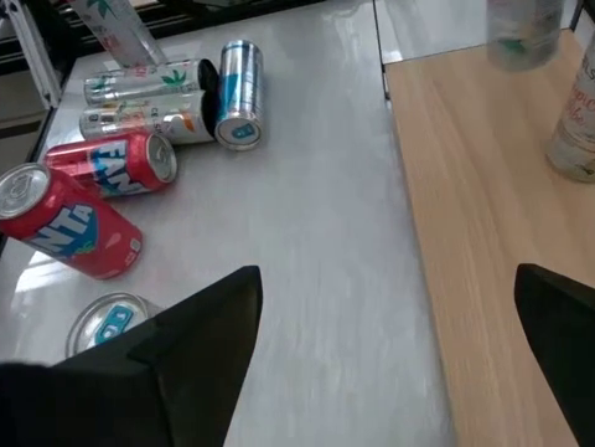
Would the silver can at x=120, y=309 sit on the right once the photo is rotated through 180 degrees?

yes

Which direction, left or right, would you tug the silver can at x=120, y=309 to get it farther from the middle of the image?

left

Turn the image a quarter turn anticlockwise: which of the silver can at x=120, y=309 or the red can at x=46, y=211 is then nearer the left-hand edge?

the red can

